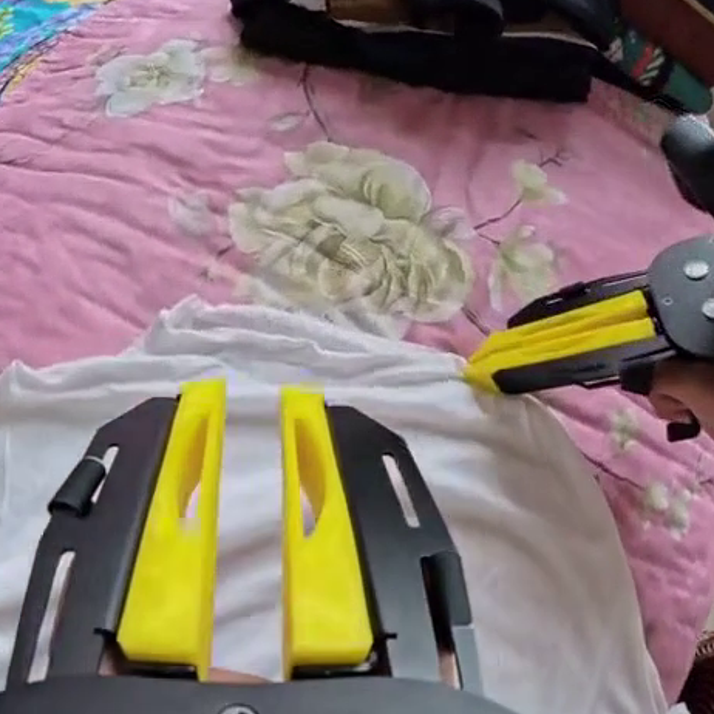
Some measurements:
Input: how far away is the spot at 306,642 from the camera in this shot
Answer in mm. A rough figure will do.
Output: It's 59 mm away.
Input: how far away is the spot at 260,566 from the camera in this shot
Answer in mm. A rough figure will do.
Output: Estimated at 239 mm.
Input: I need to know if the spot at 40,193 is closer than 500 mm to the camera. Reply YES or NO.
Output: YES
